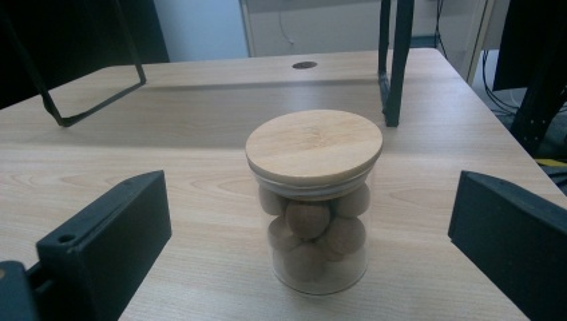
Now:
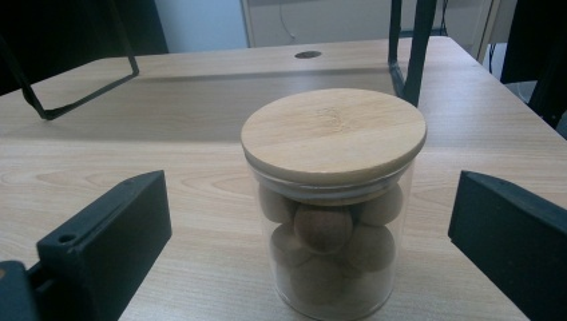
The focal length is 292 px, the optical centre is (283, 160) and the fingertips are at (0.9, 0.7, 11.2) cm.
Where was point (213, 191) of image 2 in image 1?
[219, 192]
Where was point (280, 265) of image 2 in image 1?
[275, 250]
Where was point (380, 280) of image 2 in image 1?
[355, 261]
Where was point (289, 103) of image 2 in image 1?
[283, 122]
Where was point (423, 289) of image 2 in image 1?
[390, 270]
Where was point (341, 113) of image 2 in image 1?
[322, 131]
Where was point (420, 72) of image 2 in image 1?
[400, 87]
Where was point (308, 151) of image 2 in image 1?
[294, 161]
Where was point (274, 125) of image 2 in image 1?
[271, 140]
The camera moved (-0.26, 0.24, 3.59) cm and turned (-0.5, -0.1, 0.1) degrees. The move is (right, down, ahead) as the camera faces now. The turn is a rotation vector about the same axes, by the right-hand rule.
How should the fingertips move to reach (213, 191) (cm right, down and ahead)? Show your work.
In image 1: (219, 192)
Lens distortion: small
Corrected for the turn = (219, 192) rotated by (0.5, 0.1, -0.1) degrees = (220, 190)
Shift in x = 220 − 213 = 7 px, too small to triangulate
Depth ≈ 22.2 cm
Right of the camera = (x − centre x) × depth / focal length = (213 − 283) × 22.2 / 292 = -5.3 cm
Down from the camera = (y − centre y) × depth / focal length = (191 − 160) × 22.2 / 292 = 2.4 cm
Offset = (right, down, depth) − fingertips = (-5.3, 2.4, 22.2) − (0.9, 0.7, 11.2) = (-6.2, 1.7, 11.0) cm
Between the fingers? no
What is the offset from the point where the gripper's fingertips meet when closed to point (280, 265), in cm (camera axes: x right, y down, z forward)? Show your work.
In image 1: (275, 250)
Lens distortion: small
Corrected for the turn = (275, 250) rotated by (0.5, 0.1, -0.1) degrees = (276, 247)
Shift in y = 247 − 265 = -18 px
Pixels from centre = 247 − 160 = 87 px
Depth = (focal length × move down − pixels from centre × move ahead) / shift = (292 × 0.24 − 87 × 3.59) / (-18) = (70.08 − 312.33) / (-18) = -242.25 / (-18) = 13.5 cm
Right of the camera = (x − centre x) × depth / focal length = (280 − 283) × 13.5 / 292 = -0.1 cm
Down from the camera = (y − centre y) × depth / focal length = (265 − 160) × 13.5 / 292 = 4.9 cm
Offset = (right, down, depth) − fingertips = (-0.1, 4.9, 13.5) − (0.9, 0.7, 11.2) = (-1.0, 4.2, 2.3) cm
Between the fingers? no
